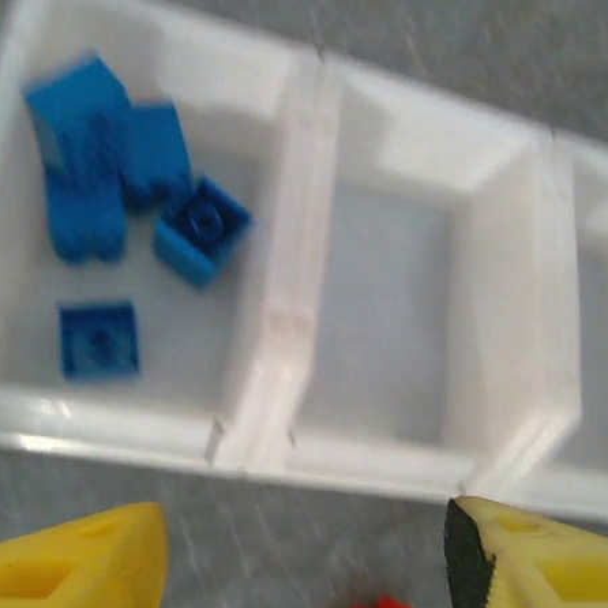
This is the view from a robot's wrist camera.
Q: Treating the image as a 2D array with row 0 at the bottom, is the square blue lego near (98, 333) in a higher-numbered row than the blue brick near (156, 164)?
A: no
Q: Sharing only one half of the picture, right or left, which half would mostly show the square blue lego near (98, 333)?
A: left
